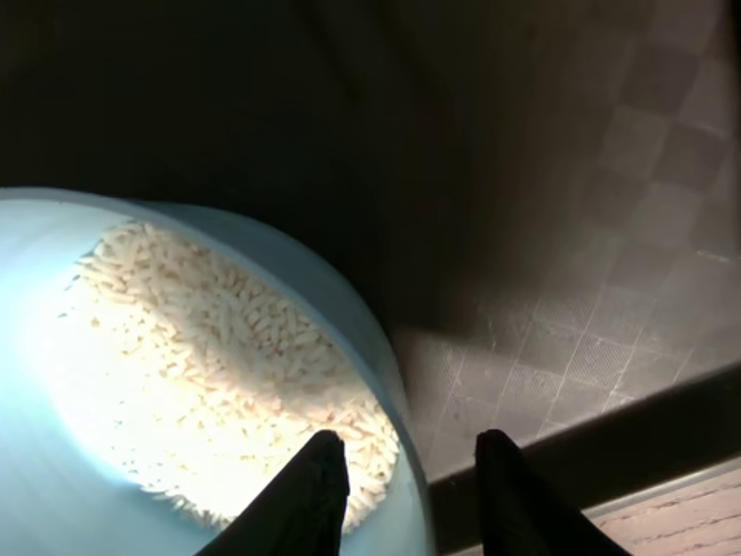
### By how much, and which way, is the light-blue bowl at pixel (14, 494) off to the side of the gripper? [cm] Answer in JSON. Use signs: + is right.
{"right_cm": -8.8}

